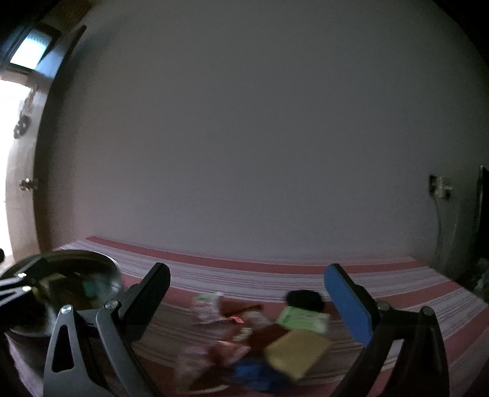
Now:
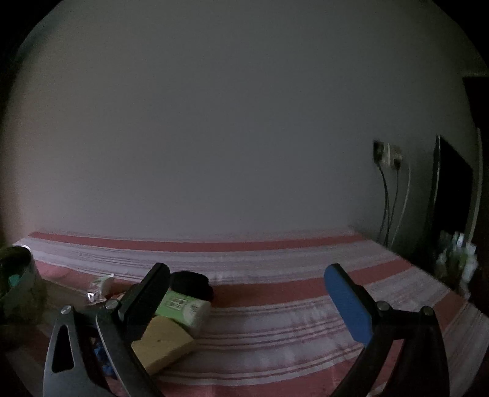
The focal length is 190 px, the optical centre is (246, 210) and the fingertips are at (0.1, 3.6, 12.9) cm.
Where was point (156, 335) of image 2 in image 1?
[304, 344]
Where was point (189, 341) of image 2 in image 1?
[327, 347]
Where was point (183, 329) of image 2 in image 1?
[322, 337]
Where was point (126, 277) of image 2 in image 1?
[232, 295]
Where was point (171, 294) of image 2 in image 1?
[296, 310]
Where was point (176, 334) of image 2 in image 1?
[318, 342]
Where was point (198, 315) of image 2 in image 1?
[328, 325]
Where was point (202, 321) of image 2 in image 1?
[330, 330]
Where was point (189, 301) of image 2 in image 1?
[315, 315]
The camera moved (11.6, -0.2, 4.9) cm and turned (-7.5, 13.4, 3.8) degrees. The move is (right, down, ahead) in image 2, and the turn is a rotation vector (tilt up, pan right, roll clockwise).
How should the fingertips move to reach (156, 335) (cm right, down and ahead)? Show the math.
In image 1: (304, 344)
Lens distortion: too large to triangulate
Estimated depth ~ 13.7 cm
Right of the camera ~ -8.5 cm
Down from the camera ~ 11.9 cm
From the fingertips = (right, down, depth) - fingertips = (-8.5, 11.9, 13.7) - (0.1, 3.6, 12.9) = (-8.6, 8.3, 0.8) cm
Between the fingers? no
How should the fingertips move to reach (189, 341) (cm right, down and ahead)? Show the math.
In image 1: (327, 347)
Lens distortion: too large to triangulate
Estimated depth ~ 14.1 cm
Right of the camera ~ -5.3 cm
Down from the camera ~ 12.4 cm
From the fingertips = (right, down, depth) - fingertips = (-5.3, 12.4, 14.1) - (0.1, 3.6, 12.9) = (-5.4, 8.8, 1.2) cm
Between the fingers? no
